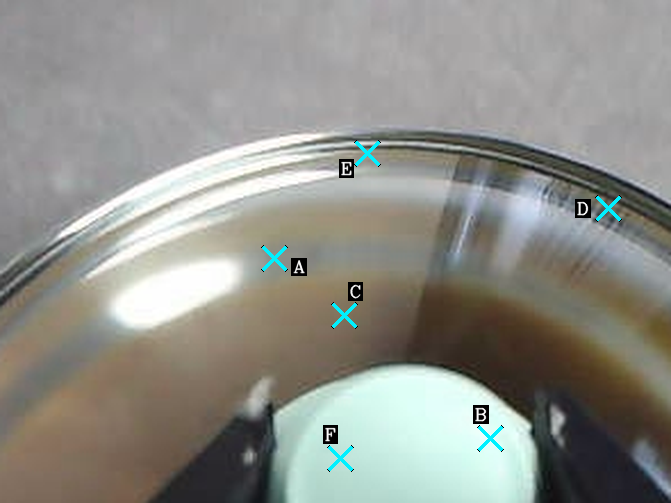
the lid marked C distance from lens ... 17.6 cm
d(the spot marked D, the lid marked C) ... 4.8 cm
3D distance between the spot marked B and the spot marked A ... 7.3 cm
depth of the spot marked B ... 10.9 cm
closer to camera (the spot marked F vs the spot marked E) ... the spot marked F
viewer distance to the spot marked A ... 17.4 cm
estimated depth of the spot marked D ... 17.3 cm
